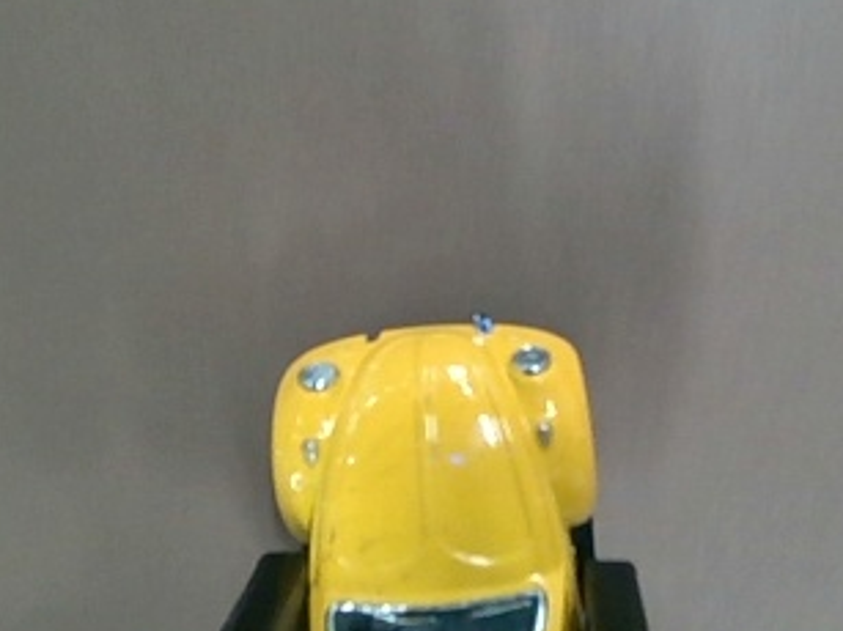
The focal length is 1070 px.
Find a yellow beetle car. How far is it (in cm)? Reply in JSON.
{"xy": [435, 448], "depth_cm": 14.6}
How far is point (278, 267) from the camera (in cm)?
17.4
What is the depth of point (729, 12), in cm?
17.4
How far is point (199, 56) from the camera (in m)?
0.173
